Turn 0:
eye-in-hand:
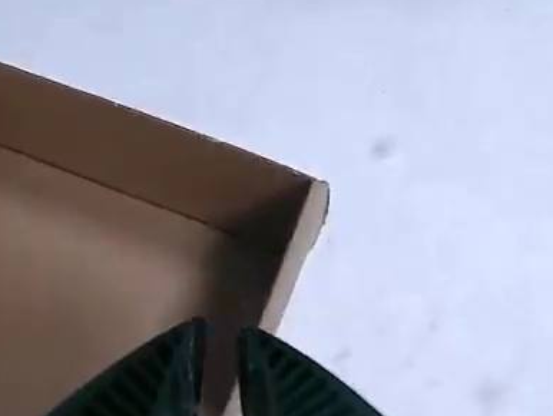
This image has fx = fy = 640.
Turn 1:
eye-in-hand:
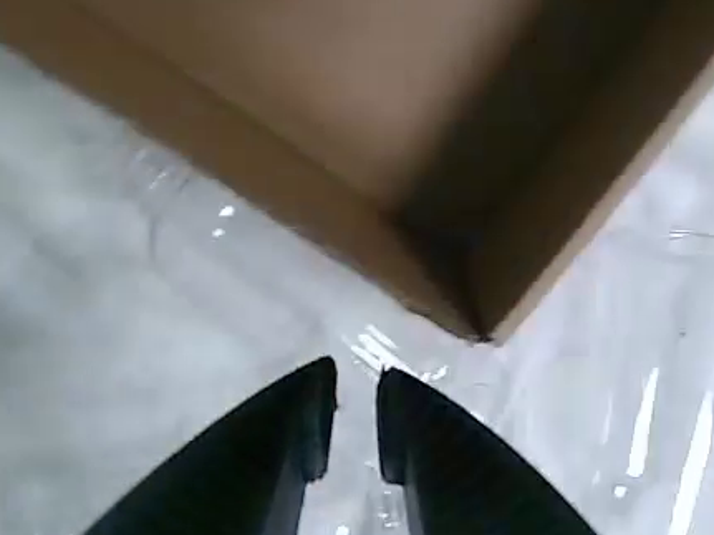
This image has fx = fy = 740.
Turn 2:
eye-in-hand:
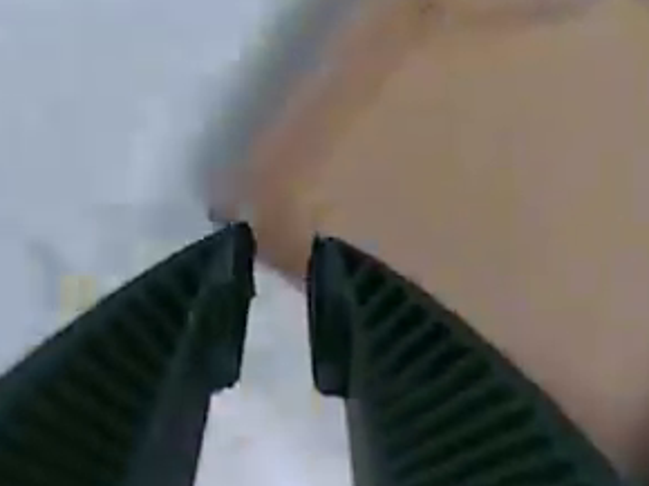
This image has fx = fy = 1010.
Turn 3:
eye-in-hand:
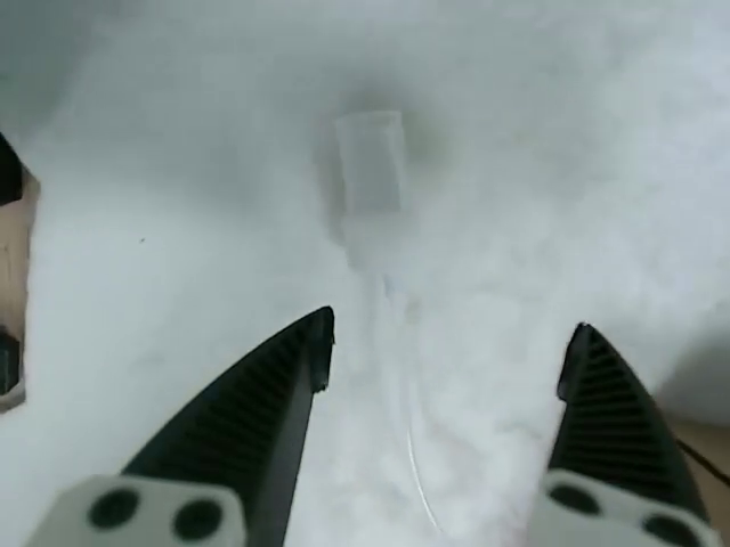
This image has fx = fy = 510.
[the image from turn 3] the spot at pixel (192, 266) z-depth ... 14.9 cm
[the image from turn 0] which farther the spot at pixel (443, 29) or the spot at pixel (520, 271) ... The spot at pixel (443, 29)
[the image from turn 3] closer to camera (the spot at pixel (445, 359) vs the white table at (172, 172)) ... The white table at (172, 172)
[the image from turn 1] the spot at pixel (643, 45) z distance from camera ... 18.9 cm
